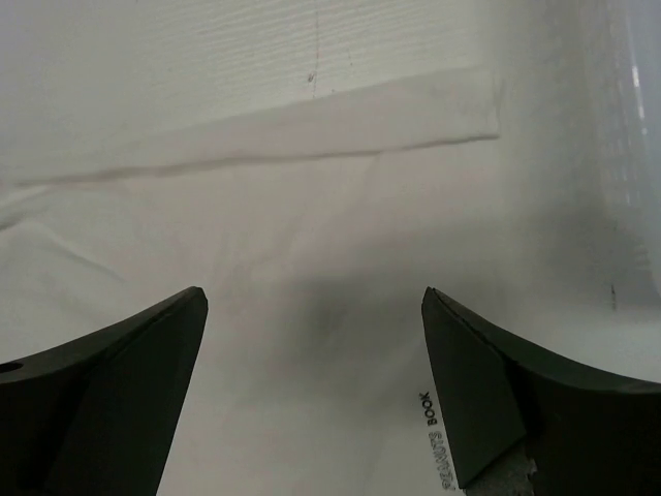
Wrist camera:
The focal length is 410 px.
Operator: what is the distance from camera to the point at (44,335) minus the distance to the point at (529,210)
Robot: 1.8 in
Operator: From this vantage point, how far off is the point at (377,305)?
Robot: 9.1 in
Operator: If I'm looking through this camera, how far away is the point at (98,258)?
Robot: 9.8 in
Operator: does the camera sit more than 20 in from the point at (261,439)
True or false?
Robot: false
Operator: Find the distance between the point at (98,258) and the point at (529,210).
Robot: 10.0 in
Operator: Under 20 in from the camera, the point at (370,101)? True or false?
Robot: true
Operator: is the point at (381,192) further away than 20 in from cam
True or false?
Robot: false
